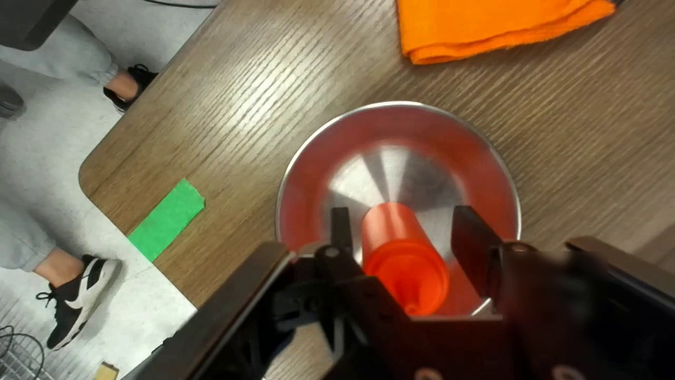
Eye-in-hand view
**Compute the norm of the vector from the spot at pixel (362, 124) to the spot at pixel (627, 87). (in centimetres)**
Roughly 15.4 cm.

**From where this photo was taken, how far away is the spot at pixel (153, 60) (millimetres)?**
About 921 mm from the camera.

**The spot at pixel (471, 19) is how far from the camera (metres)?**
I'd say 0.211 m.

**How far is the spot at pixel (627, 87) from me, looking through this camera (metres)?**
Depth: 0.223 m.

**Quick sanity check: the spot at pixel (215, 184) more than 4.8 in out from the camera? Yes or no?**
Yes.

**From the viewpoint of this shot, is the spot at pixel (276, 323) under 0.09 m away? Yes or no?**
No.

